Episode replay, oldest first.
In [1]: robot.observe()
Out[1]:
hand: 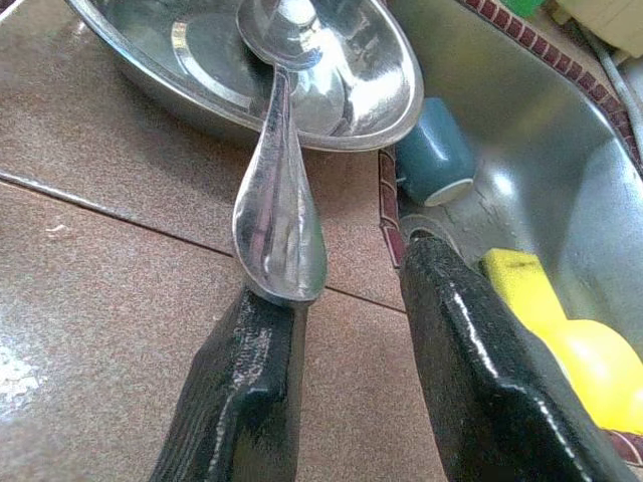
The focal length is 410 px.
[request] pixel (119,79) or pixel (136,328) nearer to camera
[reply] pixel (136,328)
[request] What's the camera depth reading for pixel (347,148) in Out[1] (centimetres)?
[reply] 13
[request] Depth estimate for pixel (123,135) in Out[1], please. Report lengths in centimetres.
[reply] 12
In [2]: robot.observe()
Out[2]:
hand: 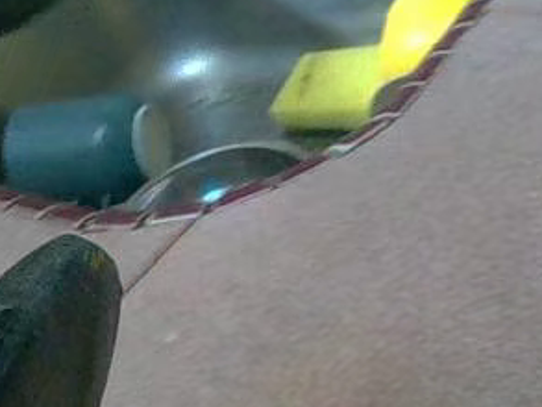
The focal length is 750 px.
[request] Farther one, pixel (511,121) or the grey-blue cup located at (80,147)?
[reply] grey-blue cup located at (80,147)
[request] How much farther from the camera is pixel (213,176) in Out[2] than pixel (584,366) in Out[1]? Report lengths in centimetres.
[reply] 21
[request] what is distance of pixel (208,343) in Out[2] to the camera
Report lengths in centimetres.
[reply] 18
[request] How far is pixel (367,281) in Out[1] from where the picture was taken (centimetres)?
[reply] 15
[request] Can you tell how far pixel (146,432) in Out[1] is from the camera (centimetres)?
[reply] 9
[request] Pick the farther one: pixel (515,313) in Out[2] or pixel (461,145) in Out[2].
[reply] pixel (461,145) in Out[2]
